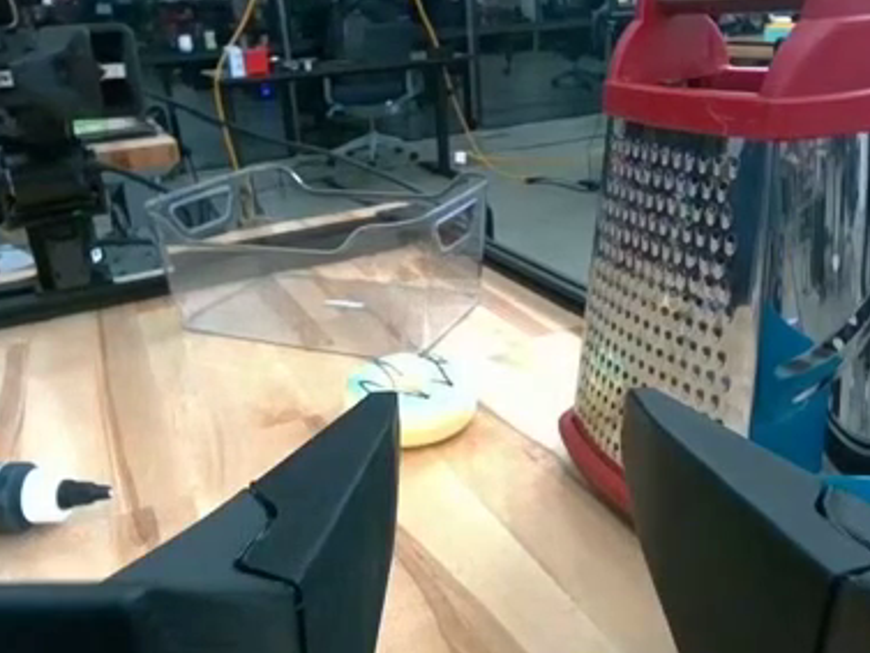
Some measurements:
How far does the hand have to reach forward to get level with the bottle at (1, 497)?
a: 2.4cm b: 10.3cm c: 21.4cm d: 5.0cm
c: 21.4cm

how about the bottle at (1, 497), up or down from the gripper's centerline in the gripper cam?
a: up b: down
b: down

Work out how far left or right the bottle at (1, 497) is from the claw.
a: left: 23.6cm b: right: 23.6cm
a: left: 23.6cm

